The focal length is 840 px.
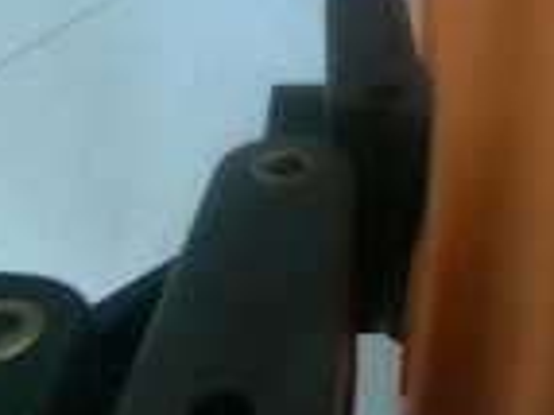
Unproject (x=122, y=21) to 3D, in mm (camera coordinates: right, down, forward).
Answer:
(-47, -57, 258)

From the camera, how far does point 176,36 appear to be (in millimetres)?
269

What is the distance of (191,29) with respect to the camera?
0.275m

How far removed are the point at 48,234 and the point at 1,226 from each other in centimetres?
1.2

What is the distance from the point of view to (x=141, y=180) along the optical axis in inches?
9.59

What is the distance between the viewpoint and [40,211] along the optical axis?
22.1 cm

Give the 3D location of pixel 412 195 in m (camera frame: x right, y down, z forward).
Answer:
(0.014, -0.001, 0.087)

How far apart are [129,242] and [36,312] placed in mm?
165

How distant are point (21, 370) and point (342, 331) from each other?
0.077 feet

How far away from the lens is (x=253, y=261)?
0.070 m

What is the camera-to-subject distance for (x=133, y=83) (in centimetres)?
25.3

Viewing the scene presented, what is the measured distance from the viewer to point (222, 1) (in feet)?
0.948

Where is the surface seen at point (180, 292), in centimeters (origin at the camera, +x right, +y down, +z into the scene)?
(-0.7, 0.6, 6.7)

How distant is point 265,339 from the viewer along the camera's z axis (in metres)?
0.062

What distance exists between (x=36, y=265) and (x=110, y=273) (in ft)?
0.065

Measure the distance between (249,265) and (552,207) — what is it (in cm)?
2.6

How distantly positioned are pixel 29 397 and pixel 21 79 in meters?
0.181

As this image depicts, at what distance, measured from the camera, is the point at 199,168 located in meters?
0.258
